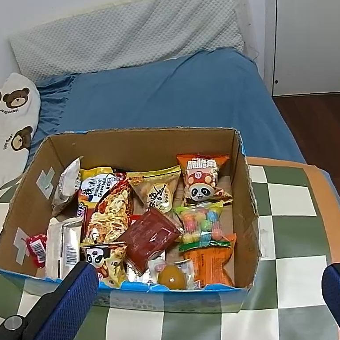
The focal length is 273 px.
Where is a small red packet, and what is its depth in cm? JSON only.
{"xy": [37, 246], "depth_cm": 35.3}
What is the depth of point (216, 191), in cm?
42.8
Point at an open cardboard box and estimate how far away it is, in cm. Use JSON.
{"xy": [246, 214], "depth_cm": 35.4}
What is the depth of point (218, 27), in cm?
148.3
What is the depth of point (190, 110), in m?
1.18
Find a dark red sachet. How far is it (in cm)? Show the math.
Location: (152, 236)
Edges: (126, 259), (169, 218)
Apparent size = √((169 − 126)² + (259 − 218)²) = 59 px
Physical size ≈ 8.6 cm
Distance = focal length × physical size ÷ apparent size = 273 × 8.6 ÷ 59 = 39.8 cm
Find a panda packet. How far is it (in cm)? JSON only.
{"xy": [205, 178], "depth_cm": 42.5}
